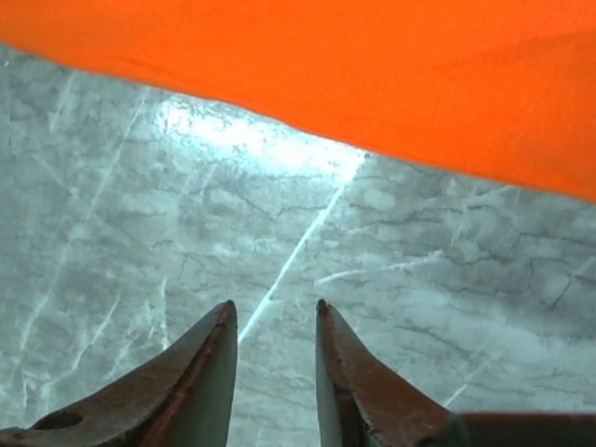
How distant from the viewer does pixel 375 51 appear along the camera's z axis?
0.563ft

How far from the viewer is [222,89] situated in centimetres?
19.1

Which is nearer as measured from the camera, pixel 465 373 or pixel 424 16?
pixel 424 16

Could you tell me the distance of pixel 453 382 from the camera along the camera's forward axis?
19.9 centimetres

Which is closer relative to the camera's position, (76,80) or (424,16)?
(424,16)

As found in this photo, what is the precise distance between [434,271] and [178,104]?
0.105m

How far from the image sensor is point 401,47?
169 mm

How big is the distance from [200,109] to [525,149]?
0.347 feet

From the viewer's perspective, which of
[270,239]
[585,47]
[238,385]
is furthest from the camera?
[238,385]

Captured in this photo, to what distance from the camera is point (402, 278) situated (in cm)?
19.3

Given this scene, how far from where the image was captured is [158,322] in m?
0.237

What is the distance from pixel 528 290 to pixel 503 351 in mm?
24

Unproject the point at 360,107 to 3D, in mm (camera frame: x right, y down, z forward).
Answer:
(19, -36, 178)

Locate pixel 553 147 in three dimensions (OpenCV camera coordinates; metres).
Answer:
(0.072, -0.021, 0.163)

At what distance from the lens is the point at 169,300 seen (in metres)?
0.231

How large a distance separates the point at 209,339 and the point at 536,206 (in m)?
0.109

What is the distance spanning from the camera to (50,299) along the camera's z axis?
0.836 ft

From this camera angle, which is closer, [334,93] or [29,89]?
[334,93]

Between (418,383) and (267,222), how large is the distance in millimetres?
80

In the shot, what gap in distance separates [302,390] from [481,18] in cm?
14.6

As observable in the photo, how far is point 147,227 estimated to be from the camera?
0.222 meters

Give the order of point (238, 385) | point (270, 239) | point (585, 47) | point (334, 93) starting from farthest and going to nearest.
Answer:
1. point (238, 385)
2. point (270, 239)
3. point (334, 93)
4. point (585, 47)

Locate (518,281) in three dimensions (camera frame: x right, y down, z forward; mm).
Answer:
(69, 18, 180)
